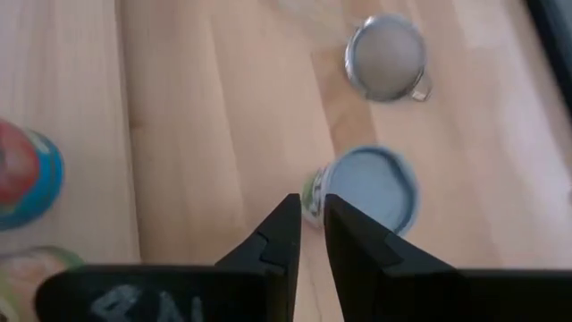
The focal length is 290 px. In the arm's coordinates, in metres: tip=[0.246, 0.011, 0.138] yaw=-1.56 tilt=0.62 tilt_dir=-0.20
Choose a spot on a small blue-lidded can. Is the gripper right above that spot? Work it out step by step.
Small blue-lidded can: pixel (30, 156)
Spot straight below the gripper: (271, 223)
Error right in the image ≈ -0.145 m
Error up in the image ≈ 0.033 m
Image right, in the arm's axes = (cos(yaw), sin(yaw)) = (cos(-1.56), sin(-1.56)) = (0.011, -1.000)
Image up, in the arm's axes = (-sin(yaw), cos(yaw)) = (1.000, 0.011)
Move = error right × image right + error up × image up = -0.145 × (0.011, -1.000) + 0.033 × (1.000, 0.011) = (0.031, 0.145) m
Target = tip + move = (0.246, 0.011) + (0.031, 0.145) = (0.277, 0.156) m
Distance to move = √(0.031² + 0.145²) = 0.148 m
Lined up (within 0.02 m)? 0.148 ≥ 0.02, so no
